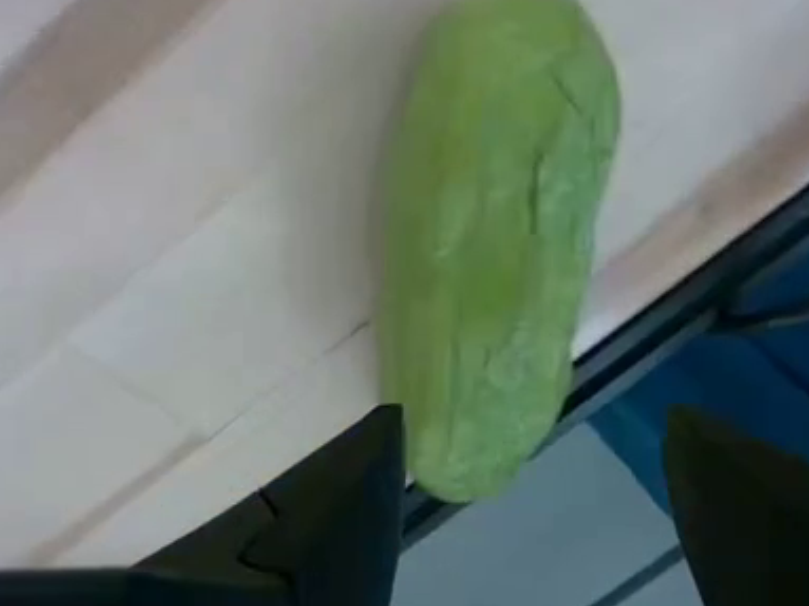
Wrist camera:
Compute the depth of the light green cucumber at column 497, row 248 in camera coordinates. [centimeters] Digits only.
Answer:
13.2
Lining up with the light green cucumber at column 497, row 248 — what's the left/right and up/down move for the gripper? [centimeters]
Answer:
left 0.5; up 2.3
